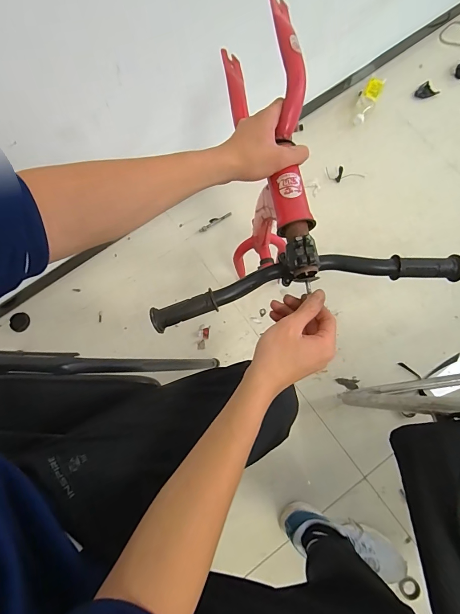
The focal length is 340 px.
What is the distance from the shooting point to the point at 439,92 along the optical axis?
1094 millimetres

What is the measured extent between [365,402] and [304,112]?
0.900 metres

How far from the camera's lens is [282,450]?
2.874 feet

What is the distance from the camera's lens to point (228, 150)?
391 mm

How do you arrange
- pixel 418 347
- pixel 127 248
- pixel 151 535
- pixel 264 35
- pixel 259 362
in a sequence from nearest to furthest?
pixel 151 535, pixel 259 362, pixel 264 35, pixel 418 347, pixel 127 248

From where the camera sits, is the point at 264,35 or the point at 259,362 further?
the point at 264,35

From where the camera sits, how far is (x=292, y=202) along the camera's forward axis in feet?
1.327

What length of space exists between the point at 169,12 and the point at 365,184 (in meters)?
0.679

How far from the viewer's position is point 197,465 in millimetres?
315

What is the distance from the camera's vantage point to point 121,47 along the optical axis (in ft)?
1.935

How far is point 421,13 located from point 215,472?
4.653 ft

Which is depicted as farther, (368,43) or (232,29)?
(368,43)

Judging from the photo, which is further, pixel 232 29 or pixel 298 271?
pixel 232 29

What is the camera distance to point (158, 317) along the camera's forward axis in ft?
1.436

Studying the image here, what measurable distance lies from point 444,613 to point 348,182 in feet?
3.189

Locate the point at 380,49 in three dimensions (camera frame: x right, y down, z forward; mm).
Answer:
(476, -812, 1065)

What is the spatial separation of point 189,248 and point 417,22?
1009 millimetres

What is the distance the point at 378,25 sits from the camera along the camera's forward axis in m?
0.977

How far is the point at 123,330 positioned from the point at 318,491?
66.1 centimetres

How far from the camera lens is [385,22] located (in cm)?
98.1

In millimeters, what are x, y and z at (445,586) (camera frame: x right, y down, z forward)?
(259, 336, 406)

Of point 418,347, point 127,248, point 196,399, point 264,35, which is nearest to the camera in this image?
point 196,399

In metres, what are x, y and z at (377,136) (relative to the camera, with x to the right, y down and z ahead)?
(0.462, -0.532, 1.052)
